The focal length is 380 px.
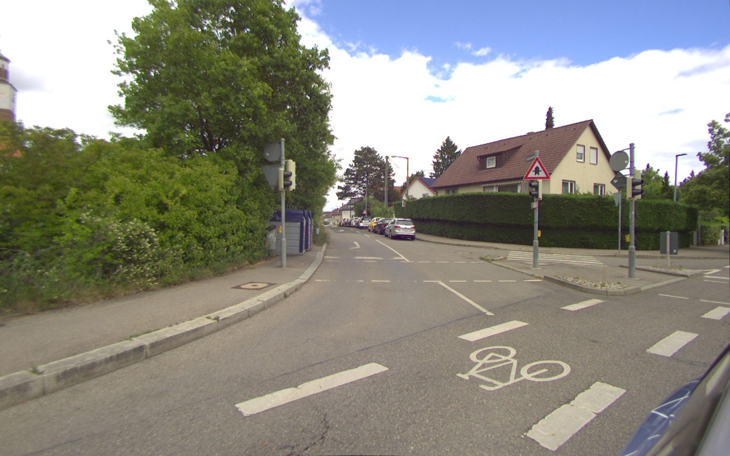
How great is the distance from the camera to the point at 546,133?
32.9 metres

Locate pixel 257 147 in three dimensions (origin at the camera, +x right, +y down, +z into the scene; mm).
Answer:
(-3370, -2414, 12436)

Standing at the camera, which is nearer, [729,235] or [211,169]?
[211,169]

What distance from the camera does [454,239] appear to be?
24154 millimetres

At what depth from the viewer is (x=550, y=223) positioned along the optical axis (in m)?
21.8

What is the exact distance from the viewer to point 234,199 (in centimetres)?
1095

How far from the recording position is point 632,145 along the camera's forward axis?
10928 millimetres

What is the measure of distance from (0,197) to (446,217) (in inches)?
945

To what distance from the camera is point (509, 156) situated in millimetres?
33369

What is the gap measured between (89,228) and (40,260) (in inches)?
56.9

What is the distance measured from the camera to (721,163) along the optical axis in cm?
2465

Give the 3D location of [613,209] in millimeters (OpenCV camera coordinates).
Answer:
(14063, -771, 20994)

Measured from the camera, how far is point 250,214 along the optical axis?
36.8ft

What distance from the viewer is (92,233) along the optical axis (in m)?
6.42

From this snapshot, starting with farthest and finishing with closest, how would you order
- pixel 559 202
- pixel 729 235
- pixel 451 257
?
pixel 729 235, pixel 559 202, pixel 451 257

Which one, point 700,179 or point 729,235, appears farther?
point 729,235

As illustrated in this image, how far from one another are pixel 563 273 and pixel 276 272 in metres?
8.23

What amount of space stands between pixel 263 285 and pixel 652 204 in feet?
76.8

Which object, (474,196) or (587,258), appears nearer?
(587,258)

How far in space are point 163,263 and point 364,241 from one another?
15042 mm

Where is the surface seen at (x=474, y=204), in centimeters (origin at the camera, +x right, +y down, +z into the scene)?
(727, -116, 2403)

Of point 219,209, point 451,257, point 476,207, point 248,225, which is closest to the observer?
point 219,209

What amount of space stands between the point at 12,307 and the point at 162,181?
3460 mm
